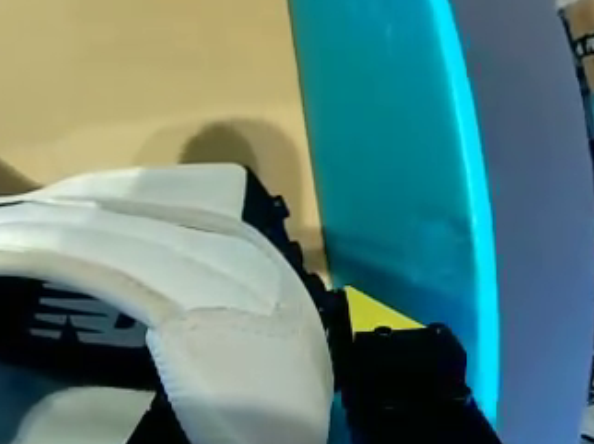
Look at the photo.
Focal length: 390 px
Input: Looking at this photo, what's the depth of the point at (200, 56)? Roughly is fine. Spell it out.
Output: twenty-one centimetres
Input: Looking at this photo, what's the depth of the point at (227, 100)? Roughly is fine. Spell it out.
Output: twenty-two centimetres
Input: Looking at this photo, what's the depth of the point at (224, 17)? Roughly is fine. Spell it out.
Output: twenty-one centimetres
